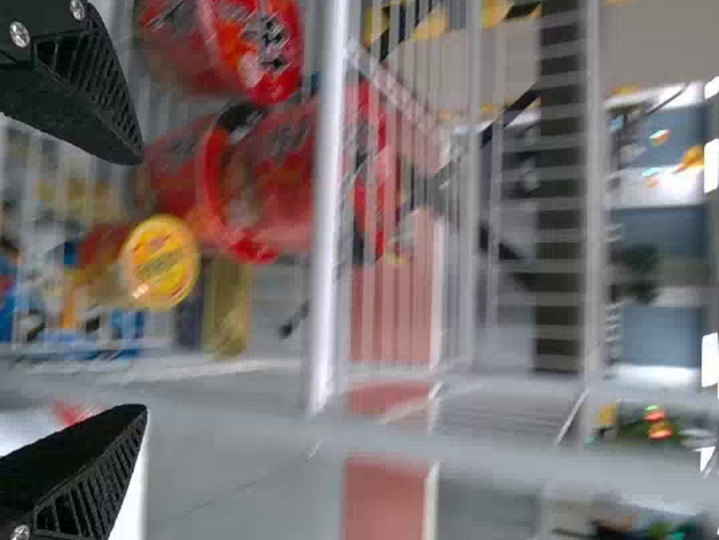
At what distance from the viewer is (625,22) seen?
5.235 ft

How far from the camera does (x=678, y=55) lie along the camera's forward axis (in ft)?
5.712

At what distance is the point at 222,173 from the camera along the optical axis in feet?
1.430

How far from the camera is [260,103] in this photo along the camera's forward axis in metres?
0.473

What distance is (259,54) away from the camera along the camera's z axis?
1.553 ft
